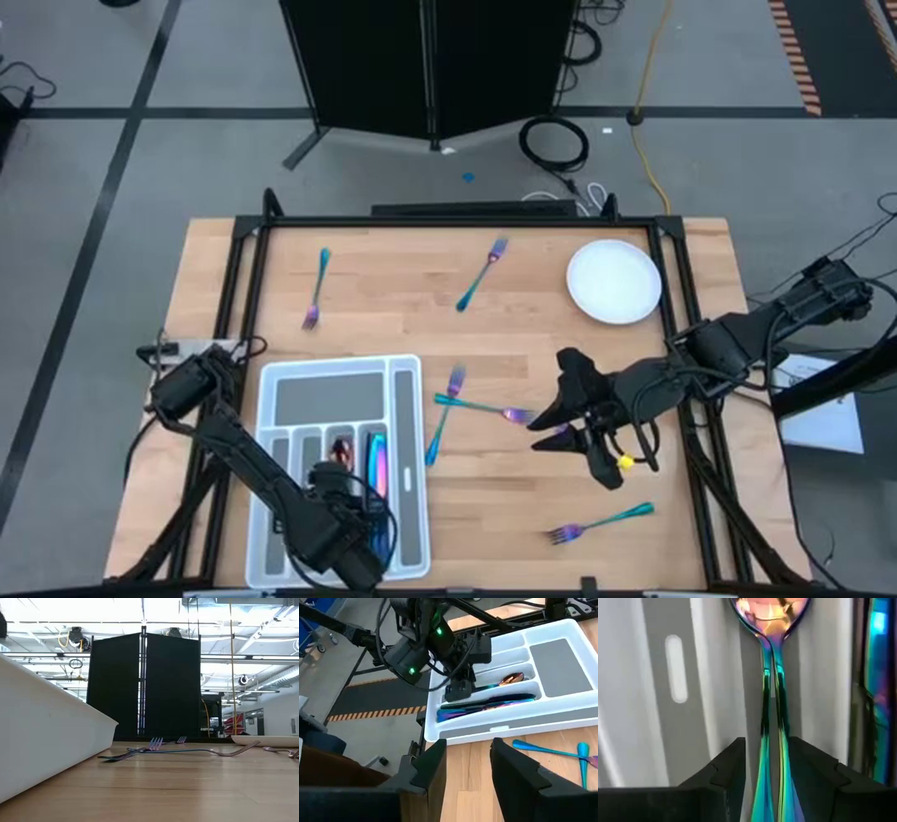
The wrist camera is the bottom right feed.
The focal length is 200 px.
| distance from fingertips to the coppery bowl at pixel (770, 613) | 2.7 in |
